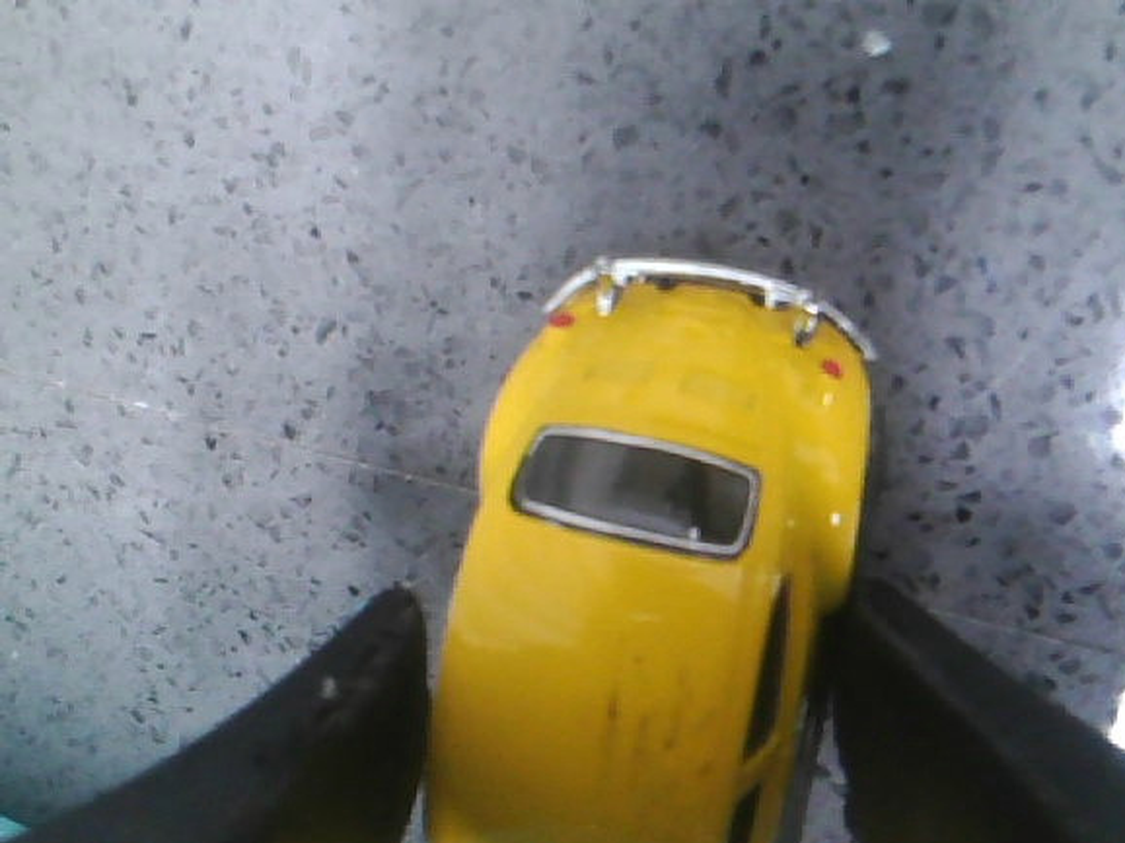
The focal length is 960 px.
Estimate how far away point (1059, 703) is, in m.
0.118
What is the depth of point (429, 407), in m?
0.138
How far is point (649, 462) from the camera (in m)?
0.093
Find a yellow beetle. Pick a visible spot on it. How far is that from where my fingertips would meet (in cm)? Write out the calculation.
Where the fingertips would meet: pixel (620, 701), depth ≈ 11.6 cm
Yellow beetle: pixel (658, 555), depth ≈ 9.0 cm
Ahead = object depth - fingertip depth = 9.0 - 11.6 = -2.6 cm
Right of the fingertips ≈ 0.4 cm
Down from the fingertips ≈ -2.1 cm
Total distance = √(ahead² + right² + down²) = √((-2.6)² + 0.4² + (-2.1)²) = 3.4 cm
